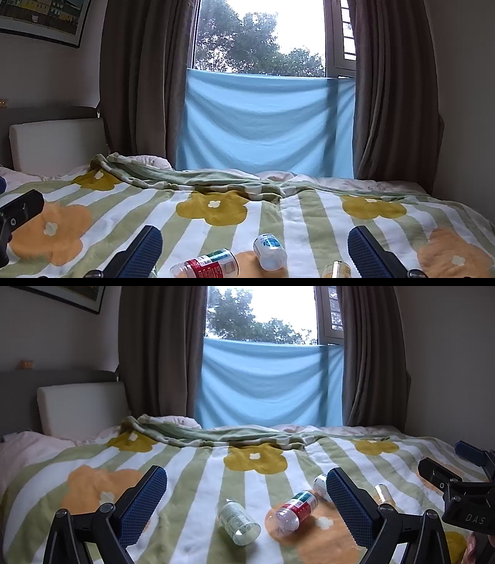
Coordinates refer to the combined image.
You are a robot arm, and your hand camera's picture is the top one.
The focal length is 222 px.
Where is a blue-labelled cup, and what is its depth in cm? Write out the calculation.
Pixel: (270, 250)
Endpoints: (257, 259), (283, 247)
Span in pixels = √((283 − 257)² + (259 − 247)²) = 29 px
Real span ≈ 5.9 cm
Distance from the camera = focal length × real span / span in pixels = 222 × 5.9 / 29 = 45.2 cm
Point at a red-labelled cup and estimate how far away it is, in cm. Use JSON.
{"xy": [204, 274], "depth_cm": 35.7}
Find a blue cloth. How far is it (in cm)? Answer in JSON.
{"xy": [268, 125], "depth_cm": 127.8}
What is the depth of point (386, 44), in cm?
93.0
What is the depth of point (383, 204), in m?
0.669
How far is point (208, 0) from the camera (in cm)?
116.0
